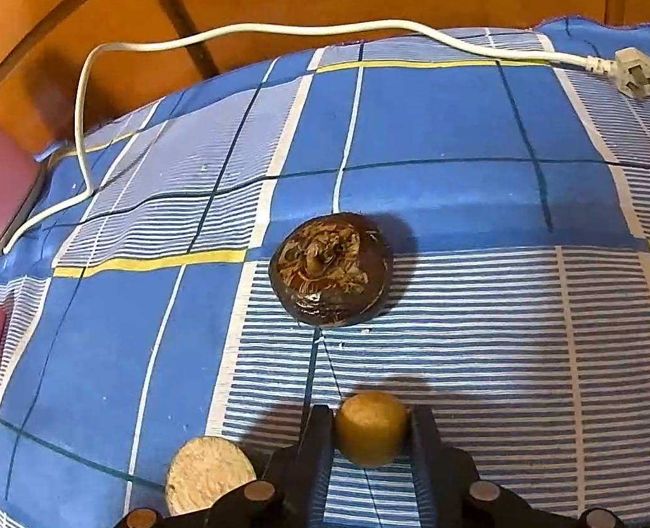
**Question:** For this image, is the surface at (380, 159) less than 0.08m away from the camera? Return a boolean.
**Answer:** false

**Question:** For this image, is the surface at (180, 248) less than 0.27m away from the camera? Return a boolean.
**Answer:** true

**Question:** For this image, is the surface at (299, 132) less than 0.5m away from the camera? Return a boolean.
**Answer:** true

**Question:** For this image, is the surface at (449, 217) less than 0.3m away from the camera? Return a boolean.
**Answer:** true

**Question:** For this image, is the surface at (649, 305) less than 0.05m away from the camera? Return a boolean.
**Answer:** false

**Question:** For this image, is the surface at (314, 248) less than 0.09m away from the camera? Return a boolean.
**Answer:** false

